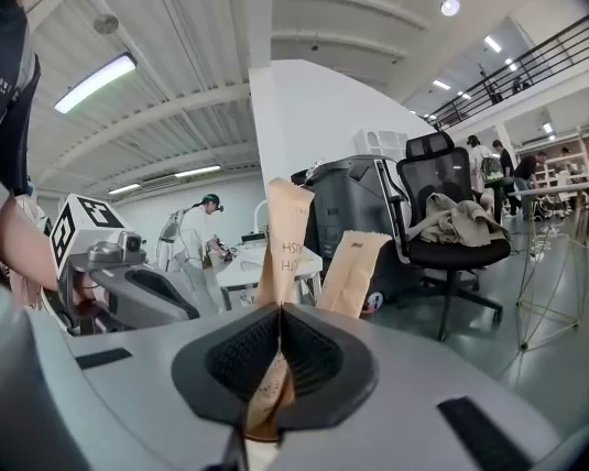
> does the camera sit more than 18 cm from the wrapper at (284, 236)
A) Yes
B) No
B)
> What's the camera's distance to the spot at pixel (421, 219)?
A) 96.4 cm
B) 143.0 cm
A)
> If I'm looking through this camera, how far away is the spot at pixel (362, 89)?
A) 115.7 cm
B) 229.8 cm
B)
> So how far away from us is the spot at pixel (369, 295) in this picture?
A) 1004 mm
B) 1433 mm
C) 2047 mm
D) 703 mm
A)
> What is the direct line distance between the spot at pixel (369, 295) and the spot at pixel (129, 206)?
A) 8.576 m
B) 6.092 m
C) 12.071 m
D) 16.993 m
B)
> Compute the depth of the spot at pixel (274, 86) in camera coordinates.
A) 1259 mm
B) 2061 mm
A)
